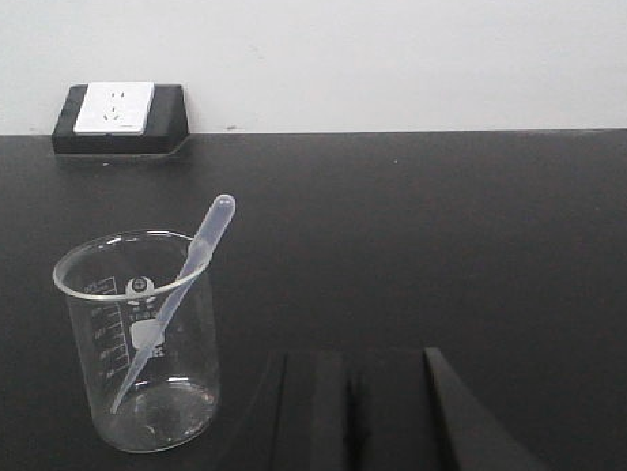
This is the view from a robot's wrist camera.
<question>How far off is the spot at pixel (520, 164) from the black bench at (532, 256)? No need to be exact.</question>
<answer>roughly 23 centimetres</answer>
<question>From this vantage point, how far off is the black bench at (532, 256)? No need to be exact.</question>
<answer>roughly 53 centimetres</answer>
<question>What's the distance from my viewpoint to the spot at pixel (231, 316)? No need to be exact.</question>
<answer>roughly 47 centimetres</answer>
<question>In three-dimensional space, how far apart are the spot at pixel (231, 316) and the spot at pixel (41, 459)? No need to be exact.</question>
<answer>roughly 15 centimetres</answer>
